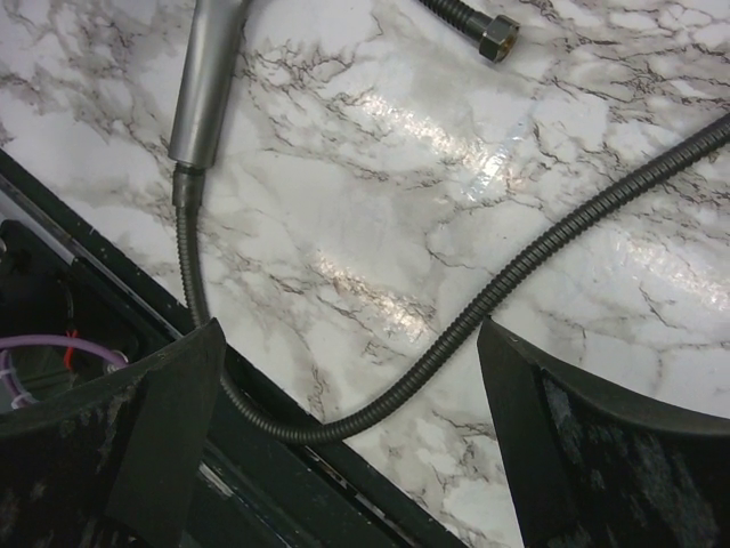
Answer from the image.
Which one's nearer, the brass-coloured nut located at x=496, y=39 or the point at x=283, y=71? The brass-coloured nut located at x=496, y=39 is closest.
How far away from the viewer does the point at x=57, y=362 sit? Looks like 41.3cm.
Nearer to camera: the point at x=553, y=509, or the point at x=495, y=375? the point at x=553, y=509
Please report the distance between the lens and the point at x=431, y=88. Approximately 28.5cm.
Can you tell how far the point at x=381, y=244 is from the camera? 30.3cm.
